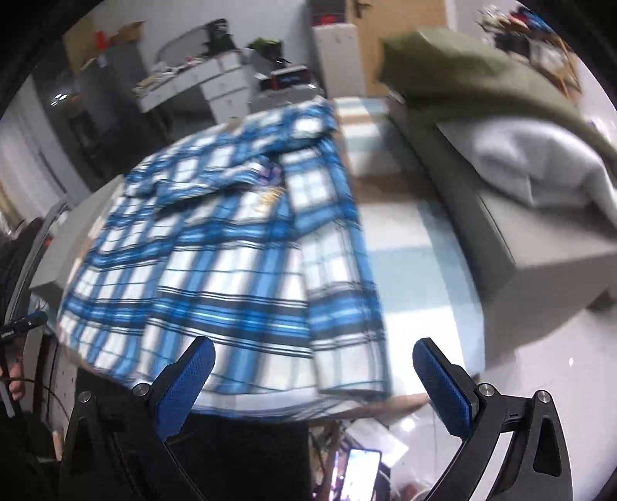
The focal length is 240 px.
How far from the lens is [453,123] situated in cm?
16.4

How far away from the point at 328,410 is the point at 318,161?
27.9 cm

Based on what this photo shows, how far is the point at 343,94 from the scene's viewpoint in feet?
4.193

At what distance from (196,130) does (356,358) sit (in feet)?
6.590

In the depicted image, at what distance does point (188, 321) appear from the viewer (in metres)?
0.196

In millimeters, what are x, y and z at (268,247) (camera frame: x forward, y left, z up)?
(238, 49, 18)

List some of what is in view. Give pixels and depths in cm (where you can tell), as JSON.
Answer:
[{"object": "white cloth", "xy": [540, 165]}, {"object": "grey bench", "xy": [513, 231], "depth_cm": 13.8}, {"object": "shirt", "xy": [216, 262], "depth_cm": 23.8}, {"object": "olive garment", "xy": [474, 65]}]

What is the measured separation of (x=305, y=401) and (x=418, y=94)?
26.6cm

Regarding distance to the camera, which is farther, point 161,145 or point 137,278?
point 161,145

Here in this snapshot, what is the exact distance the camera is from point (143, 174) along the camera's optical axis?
0.390m

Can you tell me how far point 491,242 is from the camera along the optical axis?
15.6 centimetres

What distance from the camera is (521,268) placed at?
121 millimetres

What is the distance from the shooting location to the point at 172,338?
182 millimetres

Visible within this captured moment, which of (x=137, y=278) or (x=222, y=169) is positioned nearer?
(x=137, y=278)

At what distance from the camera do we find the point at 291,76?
1.052 m

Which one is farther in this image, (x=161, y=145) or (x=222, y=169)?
(x=161, y=145)

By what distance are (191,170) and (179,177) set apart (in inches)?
0.98

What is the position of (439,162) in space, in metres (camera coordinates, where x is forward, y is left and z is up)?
(0.235, -0.144, 0.121)
